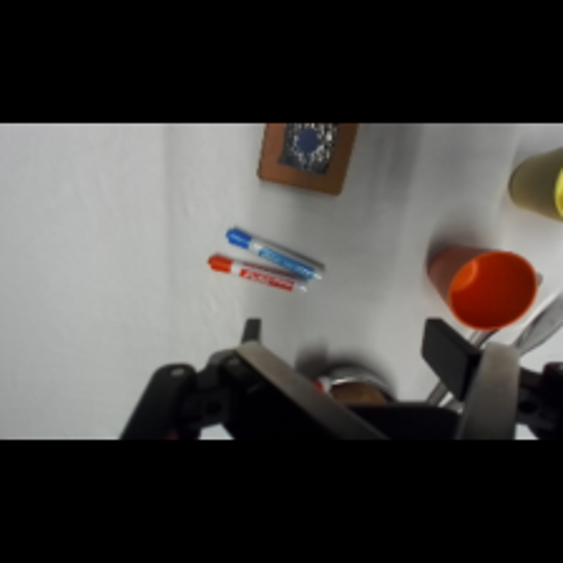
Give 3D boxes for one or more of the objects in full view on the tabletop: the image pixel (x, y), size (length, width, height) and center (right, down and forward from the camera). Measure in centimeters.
1. orange cup: [486, 290], [8.5, 7.7, 7.4], [21.1, 0.0, 33.3] cm

